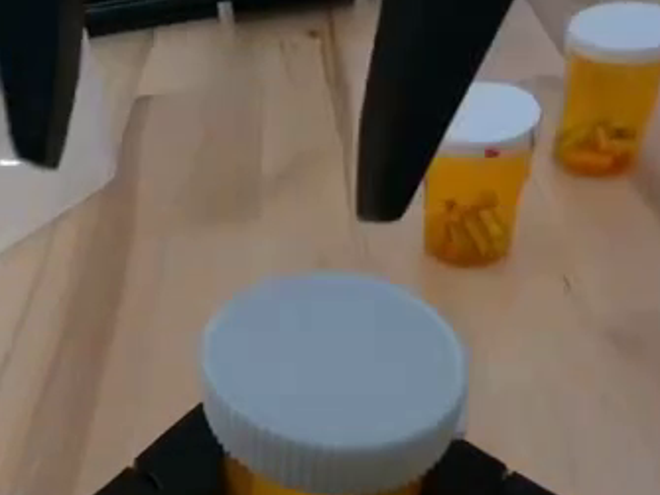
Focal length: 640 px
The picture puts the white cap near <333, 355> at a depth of six centimetres.
